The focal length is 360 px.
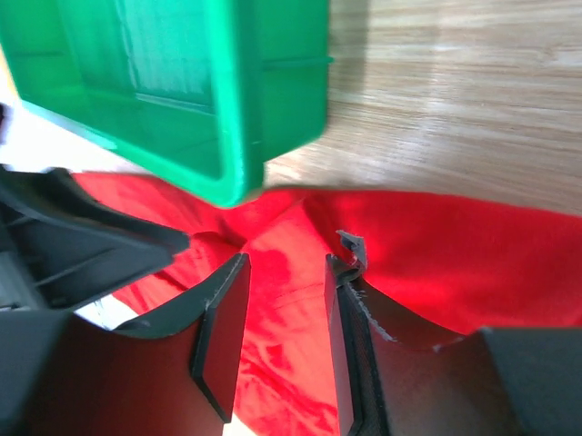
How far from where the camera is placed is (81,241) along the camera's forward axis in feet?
0.71

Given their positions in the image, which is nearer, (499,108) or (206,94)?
(499,108)

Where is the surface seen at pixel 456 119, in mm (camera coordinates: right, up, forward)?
(57, 34, 122)

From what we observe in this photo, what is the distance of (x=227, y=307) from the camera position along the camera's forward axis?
0.10 meters

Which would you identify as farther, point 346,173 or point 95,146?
point 95,146

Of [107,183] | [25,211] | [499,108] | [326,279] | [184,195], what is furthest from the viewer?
[107,183]

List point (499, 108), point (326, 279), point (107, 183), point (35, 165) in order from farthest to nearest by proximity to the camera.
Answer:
point (35, 165) → point (107, 183) → point (326, 279) → point (499, 108)

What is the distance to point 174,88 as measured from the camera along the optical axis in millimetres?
245

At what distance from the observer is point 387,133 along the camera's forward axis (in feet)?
0.47

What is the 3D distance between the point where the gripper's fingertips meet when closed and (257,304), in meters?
0.07

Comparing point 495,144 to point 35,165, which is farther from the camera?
point 35,165

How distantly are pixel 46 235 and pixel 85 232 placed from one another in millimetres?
22

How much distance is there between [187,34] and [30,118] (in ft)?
1.95

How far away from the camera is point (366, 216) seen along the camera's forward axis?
16.0 centimetres

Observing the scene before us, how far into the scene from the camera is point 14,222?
205 millimetres

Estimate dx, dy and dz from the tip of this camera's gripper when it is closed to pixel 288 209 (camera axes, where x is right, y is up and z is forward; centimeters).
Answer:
(0.1, 2.2, 3.0)

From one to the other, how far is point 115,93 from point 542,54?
327mm

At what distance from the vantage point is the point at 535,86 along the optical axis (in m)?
0.10

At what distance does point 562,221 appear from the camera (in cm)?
10.3

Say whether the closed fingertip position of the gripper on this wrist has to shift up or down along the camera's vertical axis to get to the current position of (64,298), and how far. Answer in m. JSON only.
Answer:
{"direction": "down", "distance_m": 0.032}

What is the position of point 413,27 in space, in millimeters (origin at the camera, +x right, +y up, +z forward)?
(42, 66, 122)

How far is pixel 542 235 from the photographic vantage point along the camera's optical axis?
10.7cm

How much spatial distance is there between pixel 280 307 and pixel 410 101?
130mm

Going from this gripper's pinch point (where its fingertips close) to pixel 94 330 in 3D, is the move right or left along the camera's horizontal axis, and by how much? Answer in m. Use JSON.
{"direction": "left", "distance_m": 0.019}

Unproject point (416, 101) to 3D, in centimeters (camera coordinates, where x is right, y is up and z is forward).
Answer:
(4.5, 4.3, 13.0)

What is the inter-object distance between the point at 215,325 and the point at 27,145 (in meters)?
0.76
